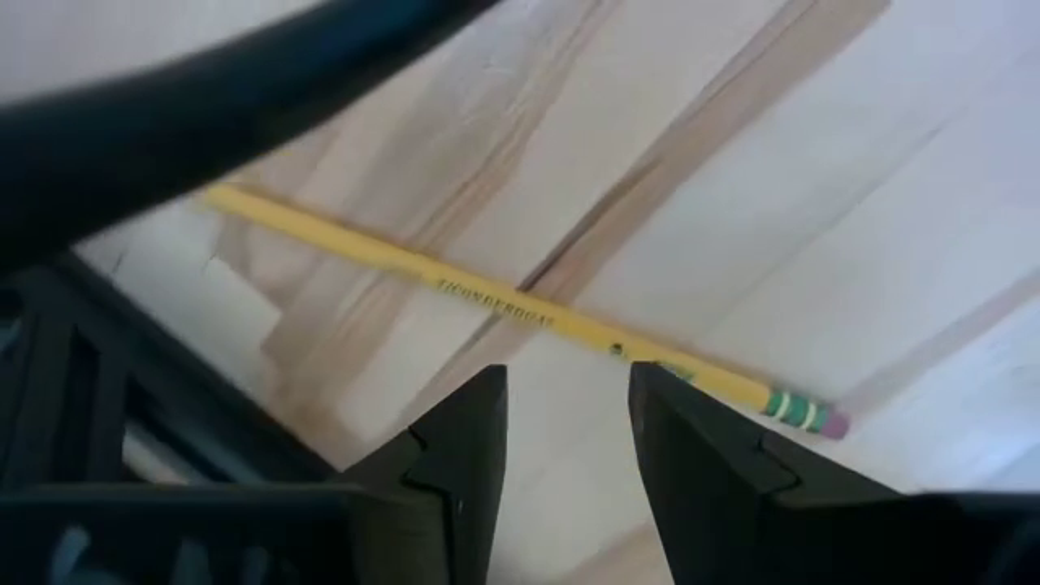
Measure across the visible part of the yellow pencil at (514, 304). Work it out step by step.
Physical span ≈ 19.0 cm
Edge pixels: (209, 189), (846, 429)
Span in the image = √((846 − 209)² + (429 − 189)²) = 681 px
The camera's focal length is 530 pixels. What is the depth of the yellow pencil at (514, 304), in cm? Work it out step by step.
Distance from the camera = focal length × physical span ÷ span in the image = 530 × 19.0 ÷ 681 = 14.8 cm
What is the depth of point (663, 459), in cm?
8.5
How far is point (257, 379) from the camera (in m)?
0.17
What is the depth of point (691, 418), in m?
0.08
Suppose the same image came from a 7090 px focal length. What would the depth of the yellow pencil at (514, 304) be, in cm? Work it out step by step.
Distance from the camera = focal length × physical span ÷ span in the image = 7090 × 19.0 ÷ 681 = 197.8 cm
